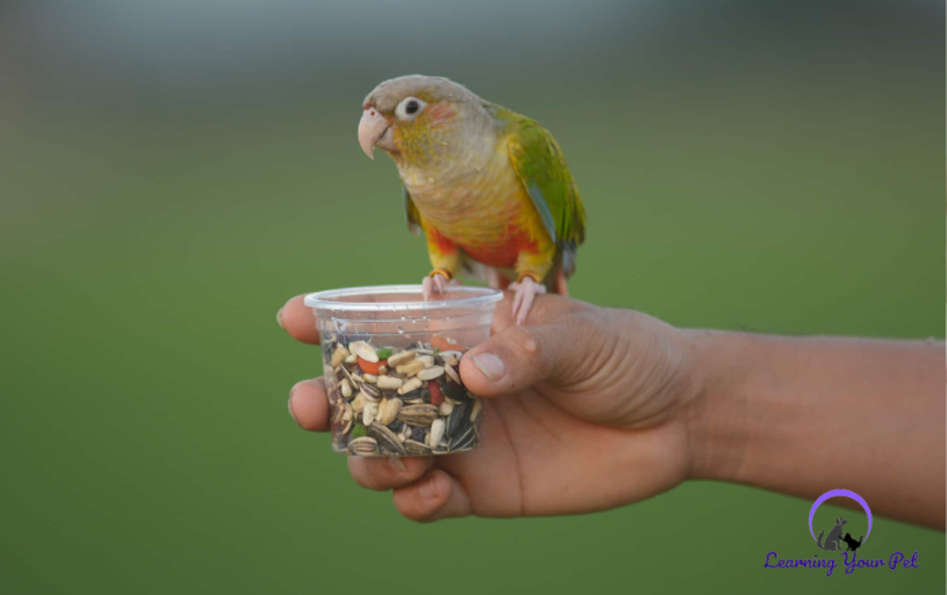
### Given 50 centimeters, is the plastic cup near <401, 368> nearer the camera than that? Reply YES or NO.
YES

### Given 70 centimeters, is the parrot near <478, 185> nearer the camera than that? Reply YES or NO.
YES

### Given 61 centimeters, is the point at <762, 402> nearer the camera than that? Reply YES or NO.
YES

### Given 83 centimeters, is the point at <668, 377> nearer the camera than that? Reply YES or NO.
YES

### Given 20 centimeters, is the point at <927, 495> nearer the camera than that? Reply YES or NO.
NO

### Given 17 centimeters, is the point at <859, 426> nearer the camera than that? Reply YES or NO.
NO

